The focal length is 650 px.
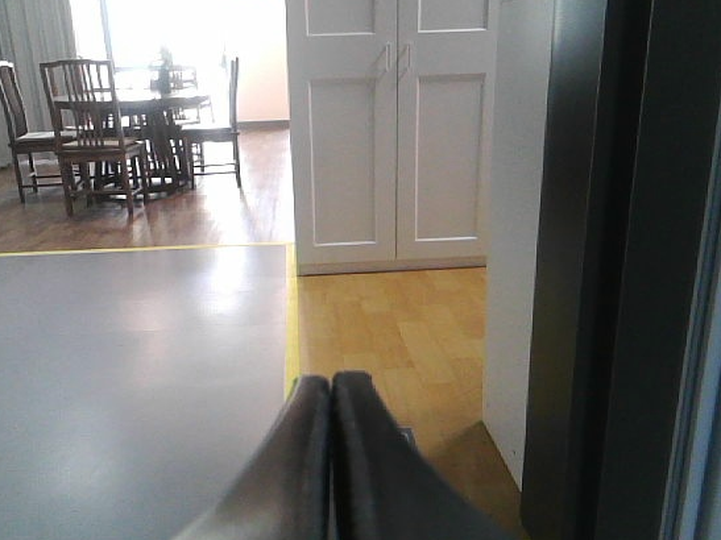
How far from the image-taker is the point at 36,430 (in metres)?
1.65

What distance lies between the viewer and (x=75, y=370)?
6.368 ft

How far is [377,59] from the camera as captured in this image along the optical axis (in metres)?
2.39

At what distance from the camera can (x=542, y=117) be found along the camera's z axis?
118.4 centimetres

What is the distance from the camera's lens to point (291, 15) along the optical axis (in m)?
2.33

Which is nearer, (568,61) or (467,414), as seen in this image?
(568,61)

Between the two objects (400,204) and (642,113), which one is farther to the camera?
(400,204)

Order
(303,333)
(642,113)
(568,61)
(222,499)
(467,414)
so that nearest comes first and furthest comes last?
1. (222,499)
2. (642,113)
3. (568,61)
4. (467,414)
5. (303,333)

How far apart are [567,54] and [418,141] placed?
1.53 metres

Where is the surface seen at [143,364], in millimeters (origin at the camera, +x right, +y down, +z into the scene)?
(-669, 292, 1963)

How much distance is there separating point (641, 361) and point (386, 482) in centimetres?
29.9

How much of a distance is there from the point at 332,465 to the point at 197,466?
1.52 meters

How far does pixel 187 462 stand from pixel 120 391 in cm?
42.2

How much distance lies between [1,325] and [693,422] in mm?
2422

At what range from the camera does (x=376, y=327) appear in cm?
216.8

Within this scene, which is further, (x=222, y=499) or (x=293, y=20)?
(x=293, y=20)

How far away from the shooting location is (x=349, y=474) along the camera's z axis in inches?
3.34

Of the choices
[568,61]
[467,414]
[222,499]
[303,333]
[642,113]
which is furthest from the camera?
[303,333]

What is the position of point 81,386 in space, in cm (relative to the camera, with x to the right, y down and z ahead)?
(-81.1, 34.0, 184.7)

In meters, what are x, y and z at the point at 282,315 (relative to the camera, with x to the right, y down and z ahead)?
(-0.273, 0.163, 2.249)

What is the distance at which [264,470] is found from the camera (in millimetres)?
82

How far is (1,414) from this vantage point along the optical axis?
5.675ft

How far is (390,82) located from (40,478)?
5.715 ft
